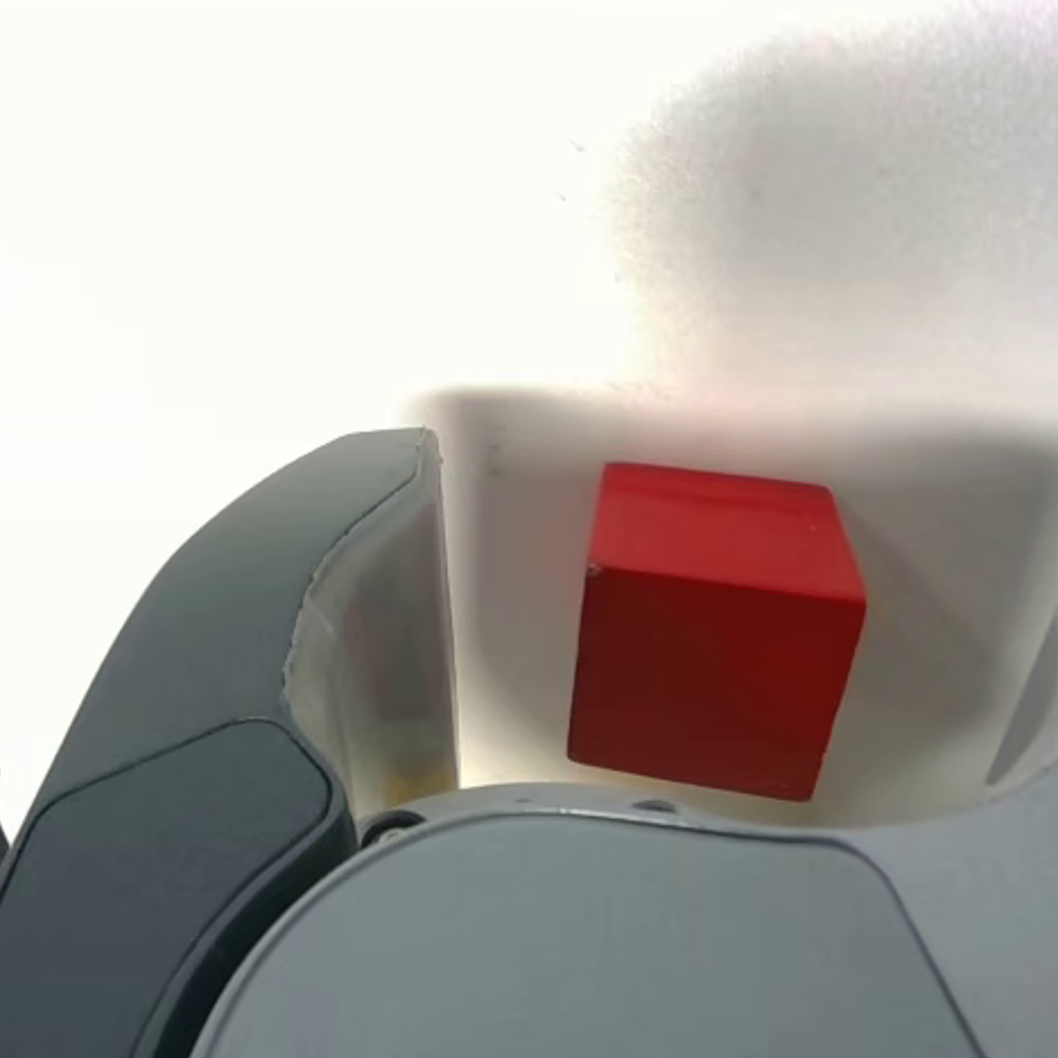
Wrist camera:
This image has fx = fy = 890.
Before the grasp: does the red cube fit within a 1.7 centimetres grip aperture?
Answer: no
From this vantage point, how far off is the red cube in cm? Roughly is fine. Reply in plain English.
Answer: Close to 13 centimetres.
